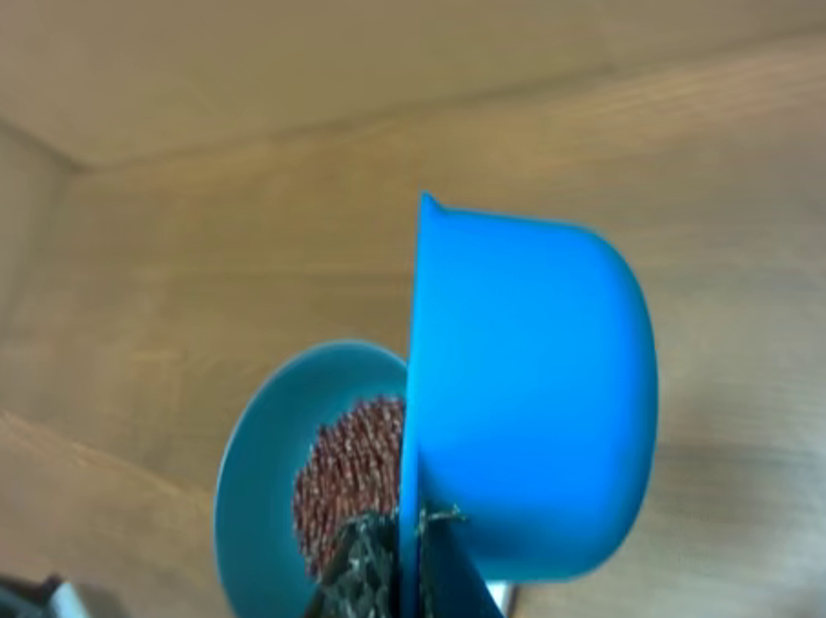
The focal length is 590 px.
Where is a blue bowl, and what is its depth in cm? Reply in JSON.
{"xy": [341, 372], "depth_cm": 36.7}
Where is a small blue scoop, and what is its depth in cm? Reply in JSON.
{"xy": [533, 352], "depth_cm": 9.9}
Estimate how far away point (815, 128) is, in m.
0.341
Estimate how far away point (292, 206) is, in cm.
59.4
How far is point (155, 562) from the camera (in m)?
0.521
